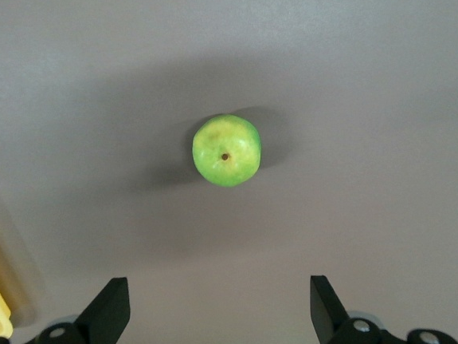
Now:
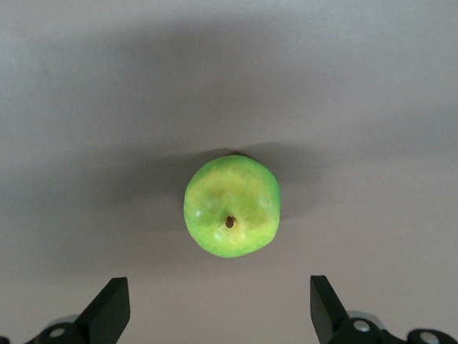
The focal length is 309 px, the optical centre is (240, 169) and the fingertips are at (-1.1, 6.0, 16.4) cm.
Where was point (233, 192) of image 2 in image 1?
[225, 133]
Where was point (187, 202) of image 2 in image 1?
[195, 144]
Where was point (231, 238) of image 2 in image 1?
[226, 168]
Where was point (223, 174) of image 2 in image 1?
[218, 122]
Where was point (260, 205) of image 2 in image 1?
[244, 142]
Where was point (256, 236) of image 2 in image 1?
[244, 165]
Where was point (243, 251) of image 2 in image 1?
[235, 177]
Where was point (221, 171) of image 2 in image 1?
[216, 121]
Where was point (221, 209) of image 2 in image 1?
[218, 146]
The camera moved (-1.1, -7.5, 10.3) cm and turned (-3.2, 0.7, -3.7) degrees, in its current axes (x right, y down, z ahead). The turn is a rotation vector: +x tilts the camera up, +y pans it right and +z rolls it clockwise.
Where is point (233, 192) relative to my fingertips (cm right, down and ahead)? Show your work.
In image 1: (225, 133)
Lens distortion: small
Corrected for the turn = (225, 133) rotated by (3.2, -0.7, 3.7) degrees = (224, 114)
Disparity in y = 114 - 192 = -78 px
Pixels from centre = 114 - 169 = -55 px
Depth = (focal length · move down - pixels from centre · move ahead) / disparity = (309 · (-7.5) - (-55) · 10.3) / (-78) = (-2317.5 - (-566.5)) / (-78) = -1751 / (-78) = 22.4 cm
Right of the camera = (x - centre x) · depth / focal length = (233 - 240) · 22.4 / 309 = -0.5 cm
Down from the camera = (y - centre y) · depth / focal length = (192 - 169) · 22.4 / 309 = 1.7 cm
From the fingertips = (right, down, depth) - fingertips = (-0.5, 1.7, 22.4) - (-1.1, 6.0, 16.4) = (0.6, -4.3, 6.0) cm
Between the fingers? no
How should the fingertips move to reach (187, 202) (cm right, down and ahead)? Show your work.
In image 1: (195, 144)
Lens distortion: small
Corrected for the turn = (195, 144) rotated by (3.2, -0.7, 3.7) degrees = (193, 123)
Disparity in y = 123 - 202 = -79 px
Pixels from centre = 123 - 169 = -46 px
Depth = (focal length · move down - pixels from centre · move ahead) / disparity = (309 · (-7.5) - (-46) · 10.3) / (-79) = (-2317.5 - (-473.8)) / (-79) = -1843.7 / (-79) = 23.3 cm
Right of the camera = (x - centre x) · depth / focal length = (187 - 240) · 23.3 / 309 = -4.0 cm
Down from the camera = (y - centre y) · depth / focal length = (202 - 169) · 23.3 / 309 = 2.5 cm
From the fingertips = (right, down, depth) - fingertips = (-4.0, 2.5, 23.3) - (-1.1, 6.0, 16.4) = (-2.9, -3.5, 6.9) cm
Between the fingers? no
